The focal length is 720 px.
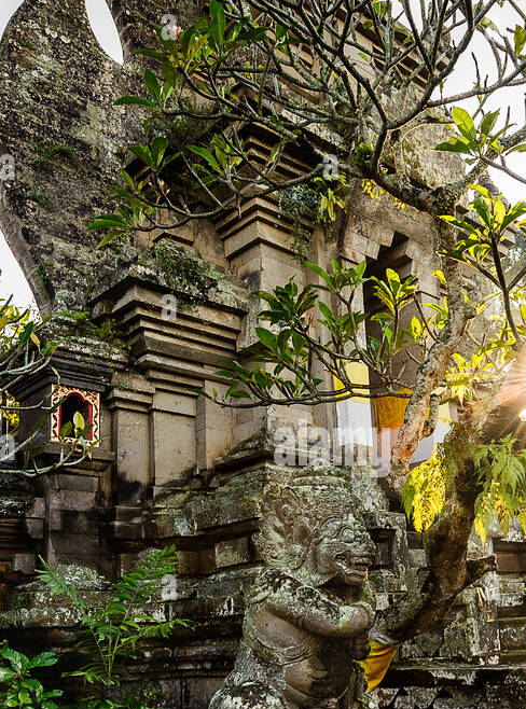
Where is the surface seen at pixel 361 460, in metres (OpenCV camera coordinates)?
(0.92, 0.99, 6.56)

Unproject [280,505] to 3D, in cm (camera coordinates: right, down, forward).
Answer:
(6, 51, 239)

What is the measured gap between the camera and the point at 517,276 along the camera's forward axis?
10.9 feet

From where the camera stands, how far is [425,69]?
13.9 feet

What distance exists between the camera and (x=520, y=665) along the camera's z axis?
4.38 meters

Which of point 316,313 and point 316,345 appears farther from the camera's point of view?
point 316,313

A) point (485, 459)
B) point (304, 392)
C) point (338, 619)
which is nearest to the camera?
point (338, 619)

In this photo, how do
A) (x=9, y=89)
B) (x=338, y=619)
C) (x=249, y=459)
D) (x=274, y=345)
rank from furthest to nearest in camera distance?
(x=9, y=89) > (x=249, y=459) > (x=274, y=345) > (x=338, y=619)

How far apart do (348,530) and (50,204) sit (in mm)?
6370

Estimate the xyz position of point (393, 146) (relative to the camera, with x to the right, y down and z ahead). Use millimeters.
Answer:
(971, -1464, 5547)

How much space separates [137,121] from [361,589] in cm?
767

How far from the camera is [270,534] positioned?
2349 mm

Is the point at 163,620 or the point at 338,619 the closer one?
the point at 338,619

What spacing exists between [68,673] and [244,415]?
3095 mm

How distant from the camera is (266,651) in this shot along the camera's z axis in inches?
87.2

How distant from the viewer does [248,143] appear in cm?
705

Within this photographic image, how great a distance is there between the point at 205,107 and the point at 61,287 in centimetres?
225

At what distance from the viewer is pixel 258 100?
5146 millimetres

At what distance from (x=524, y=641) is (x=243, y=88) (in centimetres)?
527

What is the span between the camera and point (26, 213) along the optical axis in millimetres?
7669

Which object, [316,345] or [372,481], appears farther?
[372,481]

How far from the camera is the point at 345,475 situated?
2585 mm

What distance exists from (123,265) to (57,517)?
8.38 ft
